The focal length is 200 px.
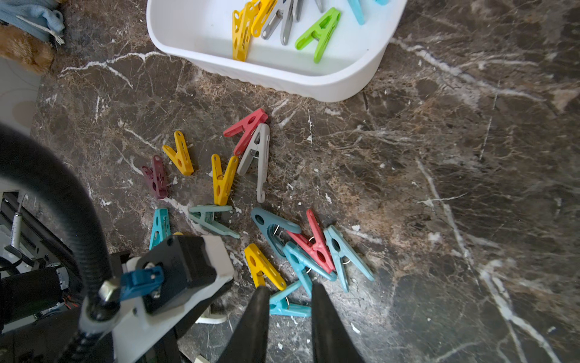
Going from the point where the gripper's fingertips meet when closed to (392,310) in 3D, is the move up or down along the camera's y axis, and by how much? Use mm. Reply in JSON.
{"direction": "down", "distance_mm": 55}

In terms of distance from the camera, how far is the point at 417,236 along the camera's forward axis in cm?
17.3

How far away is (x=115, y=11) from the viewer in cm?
33.8

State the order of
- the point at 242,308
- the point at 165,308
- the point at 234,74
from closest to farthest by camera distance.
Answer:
the point at 165,308, the point at 234,74, the point at 242,308

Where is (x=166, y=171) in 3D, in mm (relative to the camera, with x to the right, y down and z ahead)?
(-171, -12, 283)

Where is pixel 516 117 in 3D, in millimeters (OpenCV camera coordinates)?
(171, -44, 152)

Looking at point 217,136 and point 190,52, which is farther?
point 217,136

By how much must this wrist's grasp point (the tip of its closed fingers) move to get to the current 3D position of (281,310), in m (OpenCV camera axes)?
(-0.008, 0.070, 0.107)

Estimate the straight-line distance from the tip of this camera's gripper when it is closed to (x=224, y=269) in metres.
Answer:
0.051

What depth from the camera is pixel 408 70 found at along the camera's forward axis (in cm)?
17.9

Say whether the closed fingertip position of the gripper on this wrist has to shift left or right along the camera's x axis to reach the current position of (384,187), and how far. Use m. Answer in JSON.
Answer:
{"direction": "right", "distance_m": 0.085}

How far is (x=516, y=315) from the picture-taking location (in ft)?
0.487

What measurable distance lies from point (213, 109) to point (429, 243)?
265 millimetres

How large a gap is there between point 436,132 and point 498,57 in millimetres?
67

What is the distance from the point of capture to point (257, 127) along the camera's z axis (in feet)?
0.714

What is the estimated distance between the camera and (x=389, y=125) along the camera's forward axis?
18.3 centimetres

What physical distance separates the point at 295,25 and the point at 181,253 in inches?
8.99

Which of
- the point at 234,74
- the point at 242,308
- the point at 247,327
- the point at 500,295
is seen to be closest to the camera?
the point at 247,327

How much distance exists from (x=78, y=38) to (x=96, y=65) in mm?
87

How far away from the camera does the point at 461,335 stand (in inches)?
6.27

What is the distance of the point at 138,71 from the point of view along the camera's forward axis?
1.022 ft

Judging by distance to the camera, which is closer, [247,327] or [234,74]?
[247,327]

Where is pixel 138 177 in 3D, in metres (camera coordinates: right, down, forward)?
(-0.225, -0.004, 0.303)

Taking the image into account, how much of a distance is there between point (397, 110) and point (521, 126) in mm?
85

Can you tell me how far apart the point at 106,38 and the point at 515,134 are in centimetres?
55.2

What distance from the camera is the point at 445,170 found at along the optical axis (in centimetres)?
16.7

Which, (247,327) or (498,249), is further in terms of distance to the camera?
(498,249)
